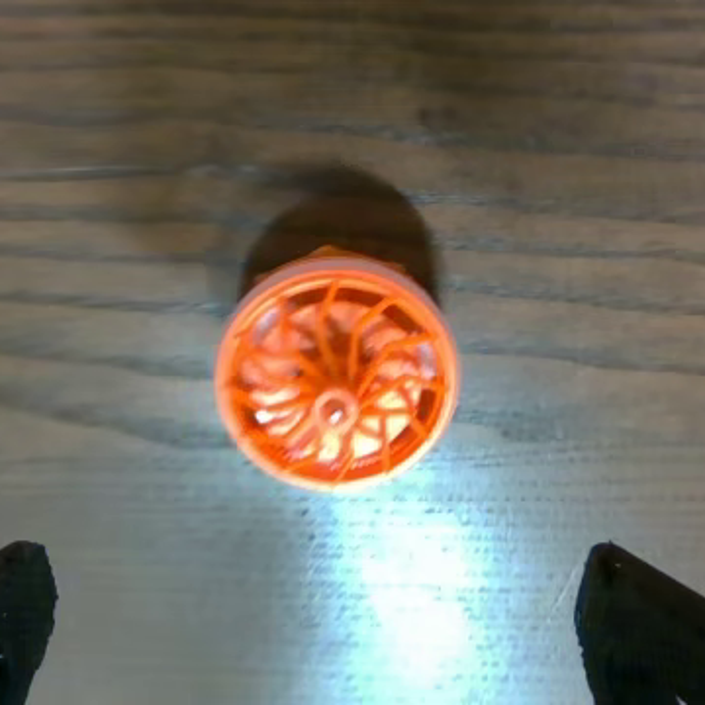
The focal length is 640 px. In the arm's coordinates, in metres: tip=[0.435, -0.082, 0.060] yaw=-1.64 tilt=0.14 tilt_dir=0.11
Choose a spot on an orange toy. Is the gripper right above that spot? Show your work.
Orange toy: at (335, 378)
Where the gripper would land: (305, 446)
Error right in the picture ~ 0.006 m
Error up in the picture ~ 0.015 m
Picture right, in the arm's axes = (cos(yaw), sin(yaw)) = (cos(-1.64), sin(-1.64)) = (-0.069, -0.998)
Picture up, in the arm's axes = (-sin(yaw), cos(yaw)) = (0.998, -0.069)
Move = error right * picture right + error up * picture up = 0.006 * (-0.069, -0.998) + 0.015 * (0.998, -0.069) = (0.015, -0.007) m
New position = tip + move = (0.435, -0.082) + (0.015, -0.007) = (0.450, -0.089) m
Length of the move = sqrt(0.015**2 + (-0.007)**2) = 0.017 m
Lined up (within 0.02 m)? 0.017 < 0.02, so yes
